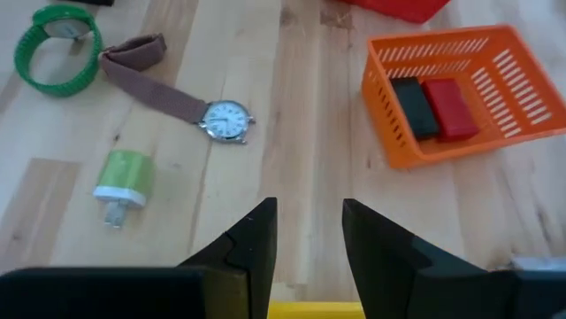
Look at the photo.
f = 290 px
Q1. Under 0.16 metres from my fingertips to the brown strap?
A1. no

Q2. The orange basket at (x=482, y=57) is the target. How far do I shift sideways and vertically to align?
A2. 0.188 metres to the right; 0.053 metres up

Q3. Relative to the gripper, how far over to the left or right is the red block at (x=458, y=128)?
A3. 0.148 metres to the right

